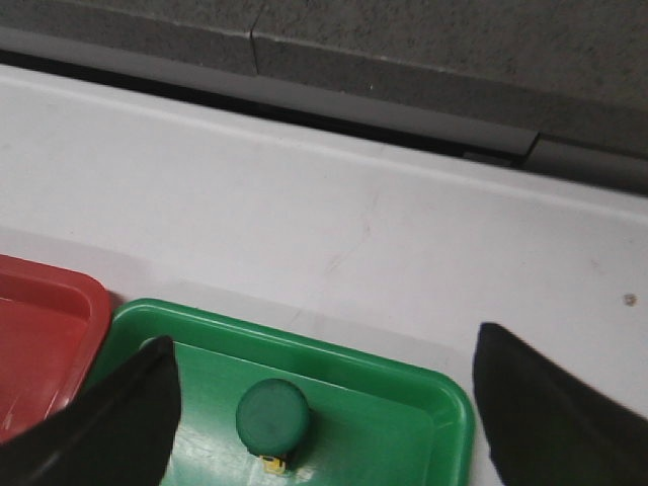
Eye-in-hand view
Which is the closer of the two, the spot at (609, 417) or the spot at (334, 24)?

the spot at (609, 417)

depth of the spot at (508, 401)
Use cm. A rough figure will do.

10cm

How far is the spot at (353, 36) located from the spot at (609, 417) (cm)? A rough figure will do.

33cm

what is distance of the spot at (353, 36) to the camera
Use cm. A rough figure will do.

36cm

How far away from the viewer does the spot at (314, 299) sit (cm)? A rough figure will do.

37cm

